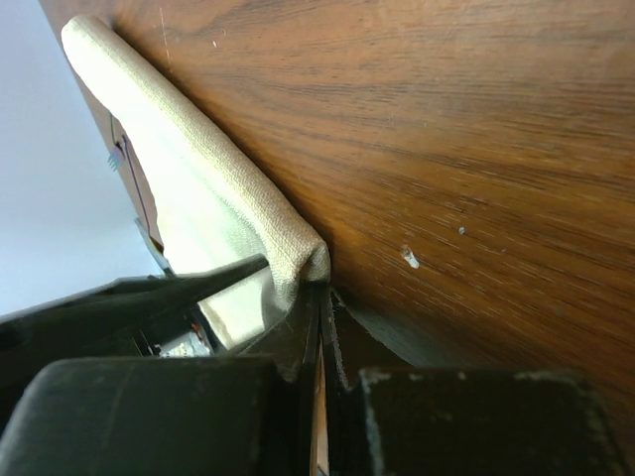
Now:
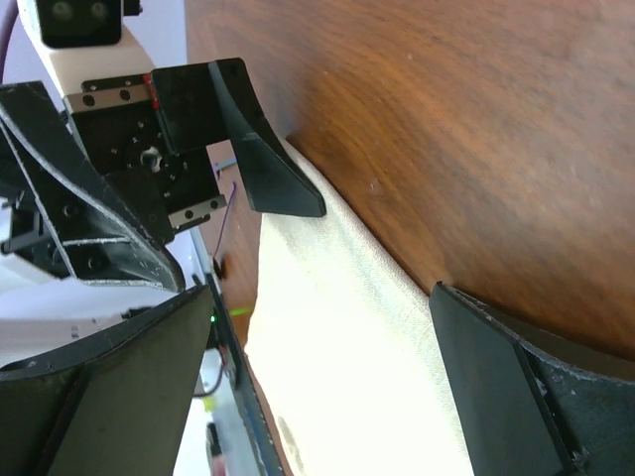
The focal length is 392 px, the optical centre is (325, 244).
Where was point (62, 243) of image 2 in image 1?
out of view
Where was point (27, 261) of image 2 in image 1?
out of view
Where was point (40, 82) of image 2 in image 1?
out of view
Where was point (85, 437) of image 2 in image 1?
on the gripper
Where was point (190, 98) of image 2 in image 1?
out of view
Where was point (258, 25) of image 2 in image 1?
out of view
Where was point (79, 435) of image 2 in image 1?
on the gripper
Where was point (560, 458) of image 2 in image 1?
on the gripper
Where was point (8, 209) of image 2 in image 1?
out of view
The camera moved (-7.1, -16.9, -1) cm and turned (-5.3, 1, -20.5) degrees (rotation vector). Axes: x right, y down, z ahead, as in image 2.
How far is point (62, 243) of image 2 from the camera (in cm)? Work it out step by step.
Match in image 1: out of view, so can't triangulate
Depth ~ 19.5 cm
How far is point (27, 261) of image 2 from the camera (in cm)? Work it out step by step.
Match in image 1: out of view, so can't triangulate
Depth ~ 30.7 cm
